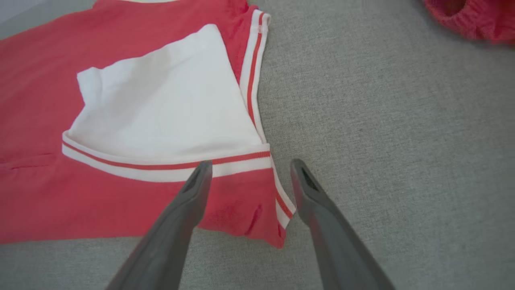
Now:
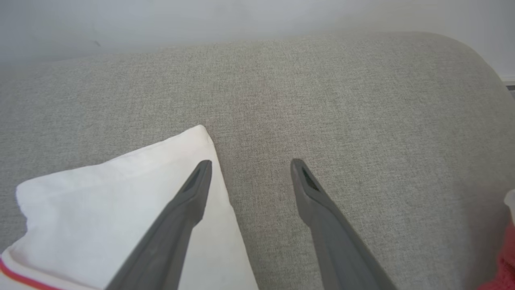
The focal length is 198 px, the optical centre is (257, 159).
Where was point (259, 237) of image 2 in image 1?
out of view
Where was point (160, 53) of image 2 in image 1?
out of view
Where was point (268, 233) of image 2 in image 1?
out of view
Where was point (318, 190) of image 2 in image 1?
on the gripper
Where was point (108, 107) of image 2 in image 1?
out of view
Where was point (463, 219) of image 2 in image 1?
out of view
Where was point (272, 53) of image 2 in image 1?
out of view
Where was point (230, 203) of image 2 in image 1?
out of view
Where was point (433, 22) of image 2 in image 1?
out of view
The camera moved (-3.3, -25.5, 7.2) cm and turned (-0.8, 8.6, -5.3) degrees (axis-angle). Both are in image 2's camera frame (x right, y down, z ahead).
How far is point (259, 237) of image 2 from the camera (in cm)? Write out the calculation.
In image 1: out of view, so can't triangulate
Estimated depth ~ 12.3 cm
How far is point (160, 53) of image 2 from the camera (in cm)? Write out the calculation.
In image 1: out of view, so can't triangulate
Estimated depth ~ 19.2 cm
